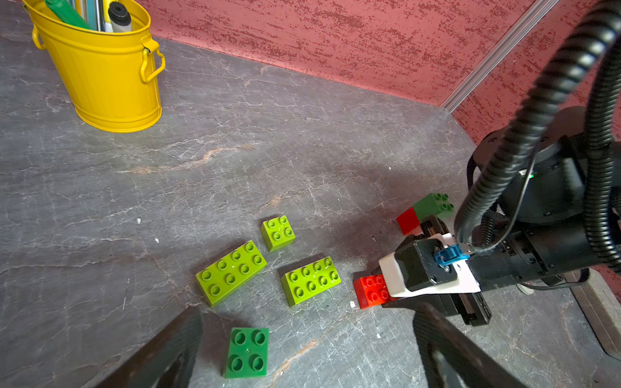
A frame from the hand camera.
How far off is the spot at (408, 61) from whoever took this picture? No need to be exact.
63cm
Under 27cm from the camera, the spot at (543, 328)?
no
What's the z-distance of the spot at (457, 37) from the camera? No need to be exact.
62cm
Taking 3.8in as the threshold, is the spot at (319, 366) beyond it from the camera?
yes
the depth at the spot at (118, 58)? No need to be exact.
22cm
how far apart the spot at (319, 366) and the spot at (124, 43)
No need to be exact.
36cm
